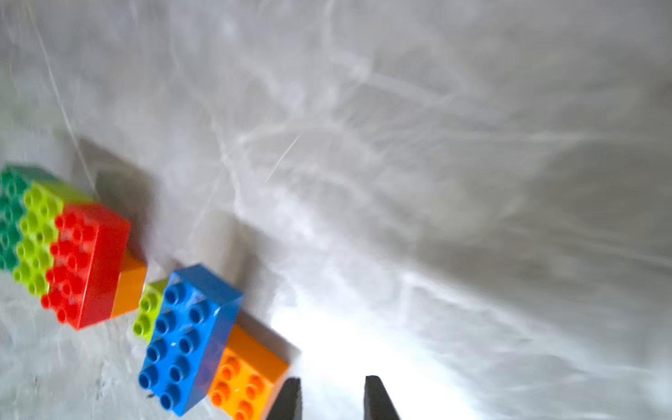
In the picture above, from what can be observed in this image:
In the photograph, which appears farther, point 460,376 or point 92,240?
point 92,240

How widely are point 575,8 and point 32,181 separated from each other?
29.1 centimetres

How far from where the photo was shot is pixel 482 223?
0.450 feet

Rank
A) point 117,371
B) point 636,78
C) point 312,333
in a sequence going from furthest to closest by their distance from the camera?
point 117,371 > point 312,333 > point 636,78

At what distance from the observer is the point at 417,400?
5.87 inches

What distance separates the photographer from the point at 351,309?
158 millimetres

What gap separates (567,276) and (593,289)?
0.39 inches

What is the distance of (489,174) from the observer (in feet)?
0.445

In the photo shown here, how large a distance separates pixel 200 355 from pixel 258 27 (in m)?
0.162

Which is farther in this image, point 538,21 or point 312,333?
point 312,333

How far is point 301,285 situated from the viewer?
167mm

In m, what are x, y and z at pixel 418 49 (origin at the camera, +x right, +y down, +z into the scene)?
(0.037, -0.068, 0.143)

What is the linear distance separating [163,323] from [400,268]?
0.121 metres

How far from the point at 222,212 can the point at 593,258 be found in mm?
181

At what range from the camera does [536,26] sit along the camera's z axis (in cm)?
12.8

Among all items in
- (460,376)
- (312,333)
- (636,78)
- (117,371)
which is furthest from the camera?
(117,371)

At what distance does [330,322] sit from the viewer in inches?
6.41

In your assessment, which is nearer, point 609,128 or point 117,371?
point 609,128

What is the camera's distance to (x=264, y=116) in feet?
0.561

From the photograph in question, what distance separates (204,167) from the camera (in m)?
0.186

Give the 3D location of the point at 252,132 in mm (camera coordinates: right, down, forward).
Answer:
(-47, -40, 174)

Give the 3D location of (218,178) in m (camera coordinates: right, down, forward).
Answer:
(-0.071, -0.018, 0.183)

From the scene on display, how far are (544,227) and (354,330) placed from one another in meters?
0.096
